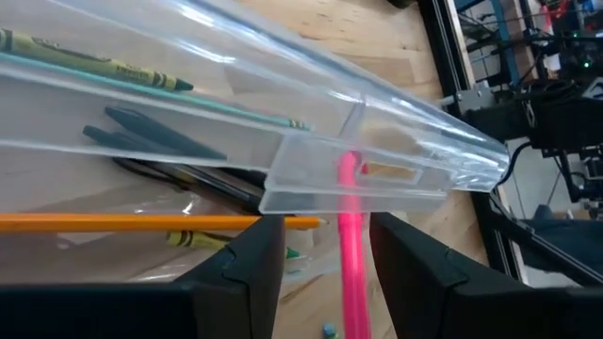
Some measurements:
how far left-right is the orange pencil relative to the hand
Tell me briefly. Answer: 12.3 cm left, approximately.
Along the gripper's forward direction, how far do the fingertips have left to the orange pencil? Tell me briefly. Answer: Still 0.8 cm.
